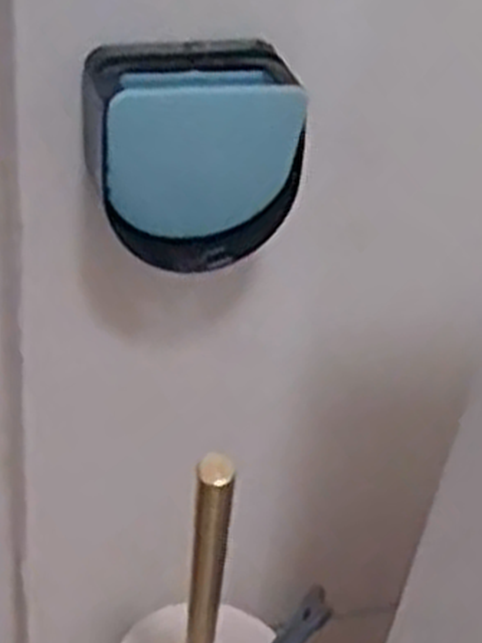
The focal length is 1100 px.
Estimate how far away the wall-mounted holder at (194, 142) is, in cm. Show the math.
Endpoints: (194, 41), (194, 274)
Real size ~ 10.3 cm
Size in pixels = 274 - 41 = 233 px
Depth = focal length * real size / size in pixels = 1100 * 10.3 / 233 = 48.6 cm
